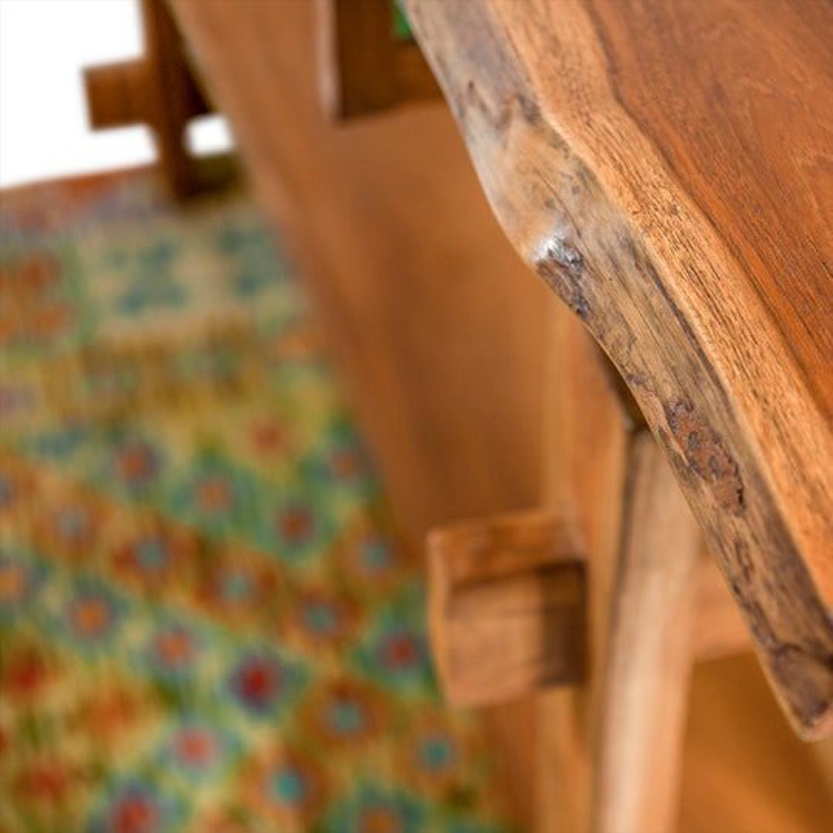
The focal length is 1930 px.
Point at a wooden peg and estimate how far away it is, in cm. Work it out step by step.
Location: (506, 607)
Edge pixels: (497, 702), (514, 514)
Size in pixels = sqrt((514 - 497)^2 + (702 - 514)^2) = 189 px
True size: about 7.5 cm
Distance from the camera = focal length * true size / size in pixels = 1930 * 7.5 / 189 = 76.6 cm
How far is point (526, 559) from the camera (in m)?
0.76
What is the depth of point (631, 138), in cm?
53.5
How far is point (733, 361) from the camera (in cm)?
49.1
